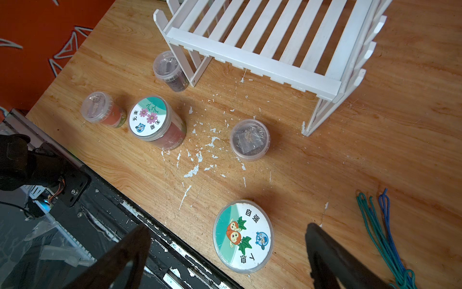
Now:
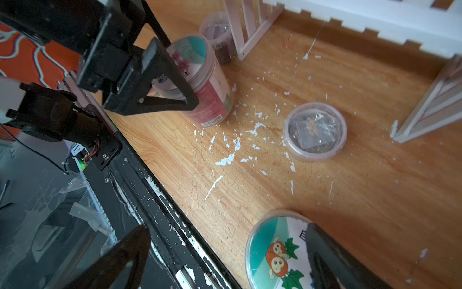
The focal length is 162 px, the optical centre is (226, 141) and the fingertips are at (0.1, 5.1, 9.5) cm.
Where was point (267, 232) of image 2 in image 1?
[225, 217]
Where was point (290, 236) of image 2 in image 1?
[240, 215]
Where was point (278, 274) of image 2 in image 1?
[235, 243]
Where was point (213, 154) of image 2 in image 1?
[181, 169]
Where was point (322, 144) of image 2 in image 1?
[256, 147]
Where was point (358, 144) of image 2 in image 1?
[283, 141]
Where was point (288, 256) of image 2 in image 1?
[240, 229]
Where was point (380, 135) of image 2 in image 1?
[295, 133]
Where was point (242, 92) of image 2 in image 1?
[198, 113]
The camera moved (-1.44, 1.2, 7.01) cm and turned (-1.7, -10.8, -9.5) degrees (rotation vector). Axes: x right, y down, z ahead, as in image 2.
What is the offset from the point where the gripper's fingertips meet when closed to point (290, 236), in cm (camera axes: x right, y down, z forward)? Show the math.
Match in image 1: (240, 215)
Lens distortion: small
With the camera's turn undone = (240, 215) rotated by (1.7, 10.8, 9.5) degrees = (259, 215)
Disparity in x = 259 - 290 = -31 px
Pixels from centre = 259 - 226 = 33 px
Depth = (focal length × move right - pixels from centre × move ahead) / disparity = (162 × (-1.44) - 33 × 7.01) / (-31) = (-233.28 - 231.33) / (-31) = -464.61 / (-31) = 15.0 cm
Right of the camera ≈ 6.0 cm
Down from the camera ≈ 8.2 cm
From the fingertips = (right, down, depth) - fingertips = (6.0, 8.2, 15.0) - (0.1, 5.1, 9.5) = (5.9, 3.1, 5.5) cm
If I closed now, would that point be between the fingertips? no
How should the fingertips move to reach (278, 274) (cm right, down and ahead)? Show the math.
Match in image 1: (235, 243)
Lens distortion: small
With the camera's turn undone = (235, 243) rotated by (1.7, 10.8, 9.5) degrees = (249, 241)
Disparity in y = 241 - 274 = -33 px
Pixels from centre = 241 - 141 = 100 px
Depth = (focal length × move down - pixels from centre × move ahead) / disparity = (162 × 1.2 - 100 × 7.01) / (-33) = (194.4 - 701) / (-33) = -506.6 / (-33) = 15.4 cm
Right of the camera ≈ 5.0 cm
Down from the camera ≈ 11.9 cm
From the fingertips = (right, down, depth) - fingertips = (5.0, 11.9, 15.4) - (0.1, 5.1, 9.5) = (4.9, 6.8, 5.9) cm
If I closed now, would that point be between the fingertips? no
